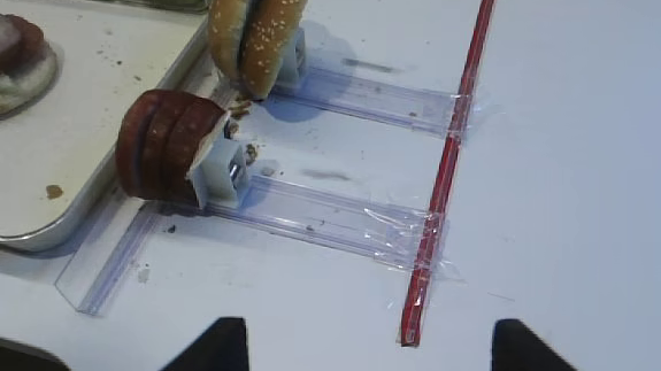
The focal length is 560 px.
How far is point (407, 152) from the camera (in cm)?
37.6
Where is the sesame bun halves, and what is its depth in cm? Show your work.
Position in the image: (258, 21)
Edges: (247, 25), (294, 40)
Size in pixels = √((294 - 247)² + (40 - 25)²) = 49 px
Physical size ≈ 3.0 cm
Depth = focal length × physical size / size in pixels = 560 × 3.0 / 49 = 34.3 cm
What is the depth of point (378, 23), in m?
0.454
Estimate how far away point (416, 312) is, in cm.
30.8
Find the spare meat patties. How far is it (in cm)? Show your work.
Position in the image: (168, 146)
Edges: (151, 200), (182, 91)
Size in pixels = √((182 - 151)² + (200 - 91)²) = 113 px
Physical size ≈ 6.3 cm
Depth = focal length × physical size / size in pixels = 560 × 6.3 / 113 = 31.2 cm
